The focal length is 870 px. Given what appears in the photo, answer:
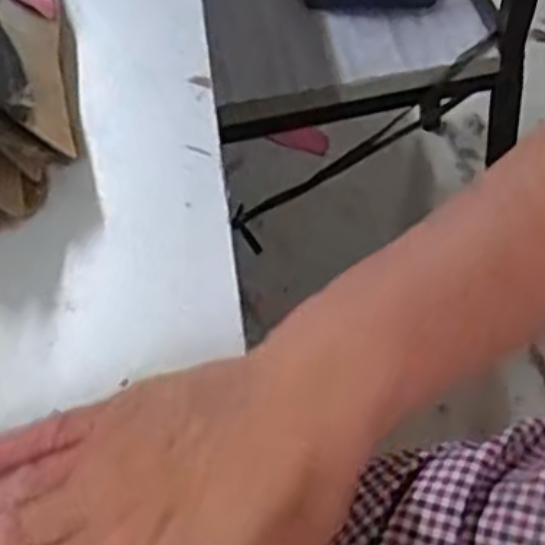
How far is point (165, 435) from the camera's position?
0.315 metres

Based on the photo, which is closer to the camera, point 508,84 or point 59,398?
point 59,398

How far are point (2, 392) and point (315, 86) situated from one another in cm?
61.9

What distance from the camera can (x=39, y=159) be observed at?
1.367ft

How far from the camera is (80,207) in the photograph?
435 mm

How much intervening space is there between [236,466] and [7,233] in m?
0.193

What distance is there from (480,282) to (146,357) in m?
0.152

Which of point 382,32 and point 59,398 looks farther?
point 382,32

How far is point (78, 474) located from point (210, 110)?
219 mm

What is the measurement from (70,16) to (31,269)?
0.191 m

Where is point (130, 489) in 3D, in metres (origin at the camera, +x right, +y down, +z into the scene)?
(-0.048, 0.073, 0.306)

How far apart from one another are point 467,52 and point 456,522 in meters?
0.573

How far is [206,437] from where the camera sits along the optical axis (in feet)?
0.993

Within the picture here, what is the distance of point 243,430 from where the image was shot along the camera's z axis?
29.6 cm

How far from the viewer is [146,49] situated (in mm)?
505

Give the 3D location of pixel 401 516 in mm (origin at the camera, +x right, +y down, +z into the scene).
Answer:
(76, 143, 520)

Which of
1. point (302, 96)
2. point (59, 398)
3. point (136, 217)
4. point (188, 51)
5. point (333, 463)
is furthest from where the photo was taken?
point (302, 96)

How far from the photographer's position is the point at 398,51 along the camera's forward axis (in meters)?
0.932

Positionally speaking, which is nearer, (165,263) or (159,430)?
(159,430)

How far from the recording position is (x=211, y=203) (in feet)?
1.408

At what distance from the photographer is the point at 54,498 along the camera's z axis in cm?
31.9

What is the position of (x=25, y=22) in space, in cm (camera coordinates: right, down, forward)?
(-13.2, -13.4, 46.6)

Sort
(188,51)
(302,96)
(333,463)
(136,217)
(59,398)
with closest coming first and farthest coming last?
(333,463) < (59,398) < (136,217) < (188,51) < (302,96)
